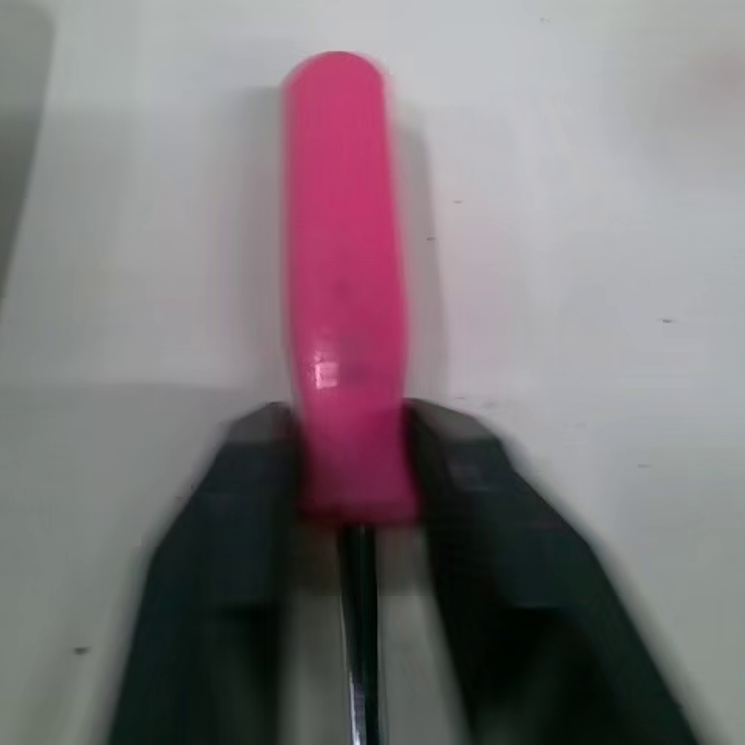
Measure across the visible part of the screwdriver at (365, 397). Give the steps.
Physical span ≈ 1.6 cm
Endpoints: (299, 402), (403, 395)
Span in the image = √((403 - 299)² + (402 - 395)²) = 104 px
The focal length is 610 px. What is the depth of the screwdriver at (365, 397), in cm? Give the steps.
Distance from the camera = focal length · physical span / span in the image = 610 · 1.6 / 104 = 9.4 cm
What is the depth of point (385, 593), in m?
0.096
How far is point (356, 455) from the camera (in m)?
0.090
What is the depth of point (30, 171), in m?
0.128
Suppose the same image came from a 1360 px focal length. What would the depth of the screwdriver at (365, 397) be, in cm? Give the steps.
Distance from the camera = focal length · physical span / span in the image = 1360 · 1.6 / 104 = 20.9 cm
